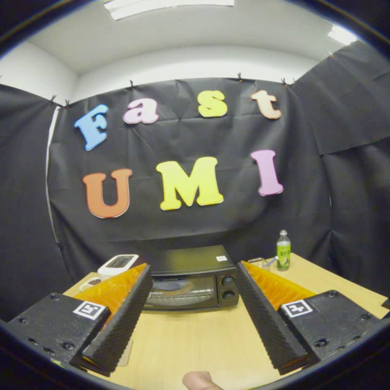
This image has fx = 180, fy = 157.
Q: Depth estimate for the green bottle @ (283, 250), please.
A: 62.0 cm
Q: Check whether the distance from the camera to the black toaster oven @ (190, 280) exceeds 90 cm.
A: no
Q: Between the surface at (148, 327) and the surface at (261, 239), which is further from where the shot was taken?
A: the surface at (261, 239)
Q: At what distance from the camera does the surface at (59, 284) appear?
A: 73.2 cm
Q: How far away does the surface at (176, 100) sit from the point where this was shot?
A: 106.3 cm
